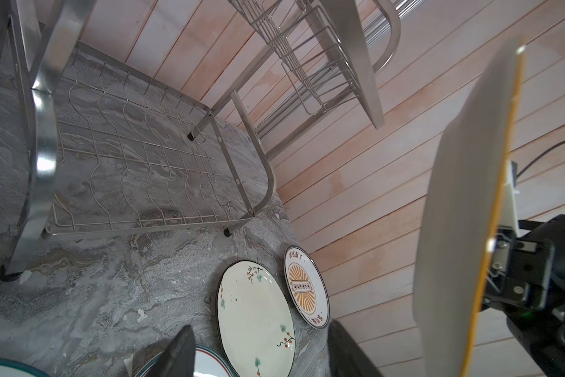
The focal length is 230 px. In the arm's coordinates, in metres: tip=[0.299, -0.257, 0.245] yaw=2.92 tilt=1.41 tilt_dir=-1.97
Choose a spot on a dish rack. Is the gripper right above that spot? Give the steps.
Dish rack: pixel (121, 176)
Where the gripper would land: below the picture
Offset right in the picture: about -0.072 m
Offset up in the picture: about 0.243 m
Picture right, in the arm's axes = (cos(yaw), sin(yaw)) = (cos(2.92), sin(2.92)) = (-0.976, 0.220)
Picture up, in the arm's axes = (-sin(yaw), cos(yaw)) = (-0.220, -0.976)
Move = offset right * picture right + offset up * picture up = -0.072 * (-0.976, 0.220) + 0.243 * (-0.220, -0.976) = (0.017, -0.253) m
Target = tip + move = (0.299, -0.257) + (0.017, -0.253) = (0.316, -0.510) m
Distance to move = sqrt(0.017^2 + (-0.253)^2) = 0.254 m
Lined up (within 0.02 m)? 0.254 >= 0.02, so no
